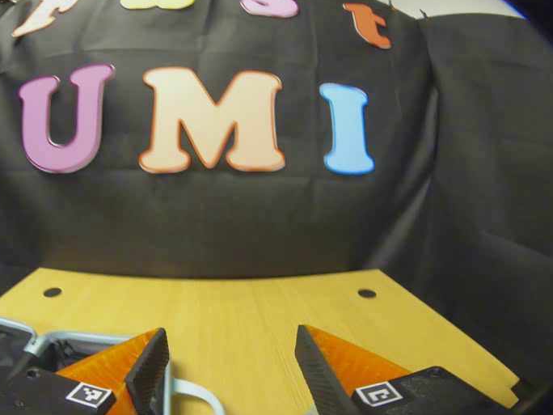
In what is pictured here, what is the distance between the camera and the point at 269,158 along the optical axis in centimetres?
64.5

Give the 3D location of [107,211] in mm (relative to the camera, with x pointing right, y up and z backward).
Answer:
(-419, -7, -550)

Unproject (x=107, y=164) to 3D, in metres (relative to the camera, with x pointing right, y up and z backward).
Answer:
(-0.392, 0.123, -0.511)

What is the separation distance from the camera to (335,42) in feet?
2.05

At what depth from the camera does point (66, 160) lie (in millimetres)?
462

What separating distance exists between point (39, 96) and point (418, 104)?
3.682 feet

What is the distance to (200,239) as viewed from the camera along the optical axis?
0.65 metres

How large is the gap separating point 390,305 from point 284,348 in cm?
32.5

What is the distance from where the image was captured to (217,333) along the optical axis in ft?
1.47

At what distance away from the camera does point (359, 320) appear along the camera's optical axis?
0.52m

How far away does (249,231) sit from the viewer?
27.04 inches

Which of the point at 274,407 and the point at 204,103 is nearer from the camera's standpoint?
the point at 274,407

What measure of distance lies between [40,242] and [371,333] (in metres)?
0.91

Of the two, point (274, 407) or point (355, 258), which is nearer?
point (274, 407)

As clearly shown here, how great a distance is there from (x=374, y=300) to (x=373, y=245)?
0.27 meters

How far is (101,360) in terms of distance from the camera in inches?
2.98

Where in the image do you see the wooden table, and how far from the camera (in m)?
[233, 313], 0.526 m
